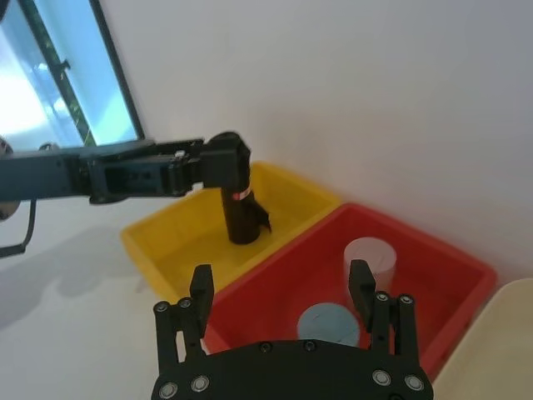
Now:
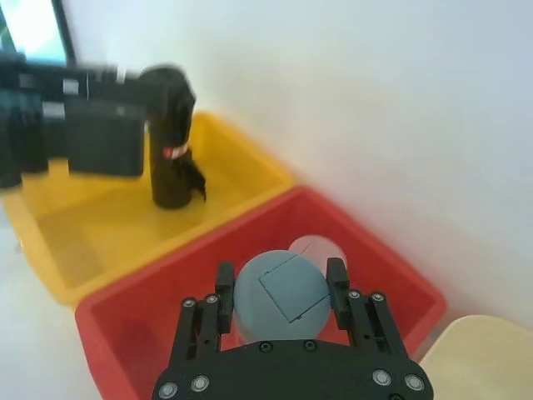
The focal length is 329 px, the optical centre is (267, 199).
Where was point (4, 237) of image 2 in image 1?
[127, 283]
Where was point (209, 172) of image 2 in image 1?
[271, 209]
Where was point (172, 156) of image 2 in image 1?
[240, 199]
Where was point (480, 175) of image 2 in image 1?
[491, 157]
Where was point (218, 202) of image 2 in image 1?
[282, 232]
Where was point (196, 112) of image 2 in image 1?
[252, 162]
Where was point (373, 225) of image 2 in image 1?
[417, 223]
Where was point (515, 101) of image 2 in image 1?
[496, 93]
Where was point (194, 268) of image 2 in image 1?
[271, 280]
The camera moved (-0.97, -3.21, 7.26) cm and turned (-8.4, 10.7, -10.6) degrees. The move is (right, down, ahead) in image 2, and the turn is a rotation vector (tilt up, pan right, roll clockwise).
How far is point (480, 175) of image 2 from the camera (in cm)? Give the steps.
Same point in image 1: (491, 157)
Lens distortion: small
Without the rotation = (491, 157) rotated by (8.4, -10.7, 10.6) degrees = (422, 147)
Disparity in x = 422 − 480 = -58 px
Pixels from centre = 422 − 267 = 155 px
Depth = (focal length × move right − pixels from centre × move ahead) ÷ disparity = (329 × (-0.97) − 155 × 7.26) ÷ (-58) = (-319.13 − 1125.3) ÷ (-58) = -1444.43 ÷ (-58) = 24.9 cm
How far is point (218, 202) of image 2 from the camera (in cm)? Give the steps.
Same point in image 1: (282, 232)
Lens distortion: small
Without the rotation = (282, 232) rotated by (8.4, -10.7, 10.6) degrees = (219, 180)
Disparity in y = 180 − 202 = -22 px
Pixels from centre = 180 − 199 = -19 px
Depth = (focal length × move down − pixels from centre × move ahead) ÷ disparity = (329 × (-3.21) − (-19) × 7.26) ÷ (-22) = (-1056.09 − (-137.94)) ÷ (-22) = -918.15 ÷ (-22) = 41.7 cm
